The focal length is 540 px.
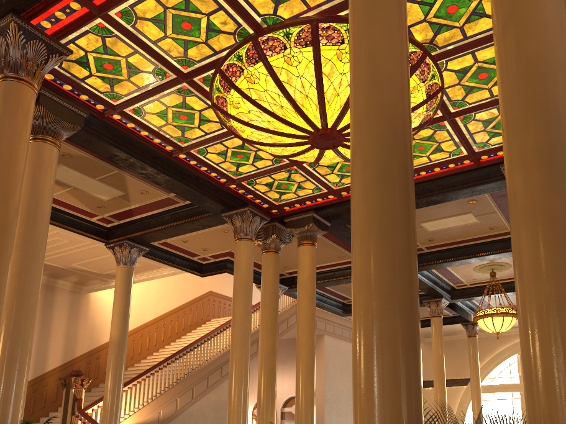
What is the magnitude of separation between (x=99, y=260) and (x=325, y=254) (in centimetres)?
584

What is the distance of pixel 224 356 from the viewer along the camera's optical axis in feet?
50.2

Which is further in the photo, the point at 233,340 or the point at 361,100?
the point at 233,340

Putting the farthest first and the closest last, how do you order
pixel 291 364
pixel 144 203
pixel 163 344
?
pixel 291 364, pixel 163 344, pixel 144 203

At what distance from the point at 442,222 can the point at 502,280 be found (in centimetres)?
528

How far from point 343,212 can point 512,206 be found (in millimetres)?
7748

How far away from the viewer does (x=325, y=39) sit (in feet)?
19.9

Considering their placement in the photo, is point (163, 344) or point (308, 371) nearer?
point (308, 371)

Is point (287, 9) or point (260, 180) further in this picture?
point (260, 180)

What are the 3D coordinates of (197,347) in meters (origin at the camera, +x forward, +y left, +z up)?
(14.55, 2.29, -3.69)

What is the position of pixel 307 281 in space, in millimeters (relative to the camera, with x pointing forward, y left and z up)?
(9714, -451, -1254)

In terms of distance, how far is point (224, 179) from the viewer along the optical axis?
31.2ft

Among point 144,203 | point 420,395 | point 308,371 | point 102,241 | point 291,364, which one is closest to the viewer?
point 420,395

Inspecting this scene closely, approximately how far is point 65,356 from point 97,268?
117 inches

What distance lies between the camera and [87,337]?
639 inches

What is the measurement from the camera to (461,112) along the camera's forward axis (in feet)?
24.6

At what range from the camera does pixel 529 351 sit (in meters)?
2.17

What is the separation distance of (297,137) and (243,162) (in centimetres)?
203

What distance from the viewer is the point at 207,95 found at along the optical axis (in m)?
7.30

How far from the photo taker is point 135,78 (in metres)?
7.08

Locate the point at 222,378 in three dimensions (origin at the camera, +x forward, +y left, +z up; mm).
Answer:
(15093, 1703, -4749)

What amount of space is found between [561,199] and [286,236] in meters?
8.43

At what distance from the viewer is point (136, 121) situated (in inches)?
311
